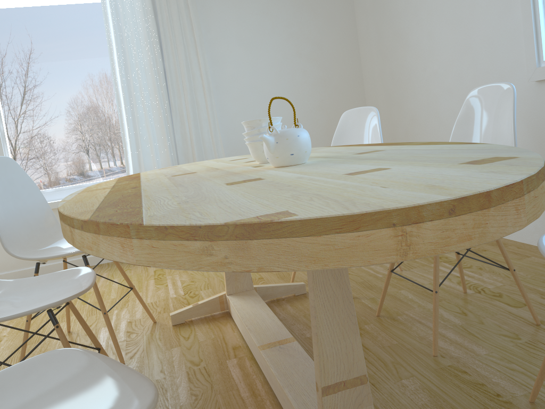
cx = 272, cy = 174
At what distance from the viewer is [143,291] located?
2.82 m

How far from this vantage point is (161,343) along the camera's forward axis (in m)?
2.04

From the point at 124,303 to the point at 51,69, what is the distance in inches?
79.4

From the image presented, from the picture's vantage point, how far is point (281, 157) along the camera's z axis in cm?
139

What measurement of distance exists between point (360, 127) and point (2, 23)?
280 cm

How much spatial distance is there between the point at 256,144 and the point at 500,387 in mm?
1069

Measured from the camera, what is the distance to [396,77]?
3712 millimetres

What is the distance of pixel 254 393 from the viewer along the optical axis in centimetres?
154

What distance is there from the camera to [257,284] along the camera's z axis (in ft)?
8.71

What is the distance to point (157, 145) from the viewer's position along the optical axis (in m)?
3.67

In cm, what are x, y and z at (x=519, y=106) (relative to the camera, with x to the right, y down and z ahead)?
(135, -37, 258)

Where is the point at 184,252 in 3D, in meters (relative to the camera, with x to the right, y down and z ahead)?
(-0.12, 0.11, 0.66)

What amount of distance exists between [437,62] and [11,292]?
2.82 metres

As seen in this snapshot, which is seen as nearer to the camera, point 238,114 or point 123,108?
point 123,108

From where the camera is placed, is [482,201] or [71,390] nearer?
[482,201]

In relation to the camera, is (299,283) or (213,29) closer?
(299,283)

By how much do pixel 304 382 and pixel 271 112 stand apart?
2867mm

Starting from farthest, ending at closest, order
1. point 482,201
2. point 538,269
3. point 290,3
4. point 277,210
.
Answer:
point 290,3, point 538,269, point 277,210, point 482,201

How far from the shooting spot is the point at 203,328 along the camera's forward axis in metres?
2.13

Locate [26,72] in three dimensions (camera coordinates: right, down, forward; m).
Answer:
(-1.86, -0.77, 3.57)

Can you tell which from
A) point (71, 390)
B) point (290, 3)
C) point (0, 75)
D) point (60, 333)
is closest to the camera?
point (71, 390)

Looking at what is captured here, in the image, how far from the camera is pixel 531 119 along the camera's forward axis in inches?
99.0

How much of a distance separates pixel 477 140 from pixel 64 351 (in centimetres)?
166
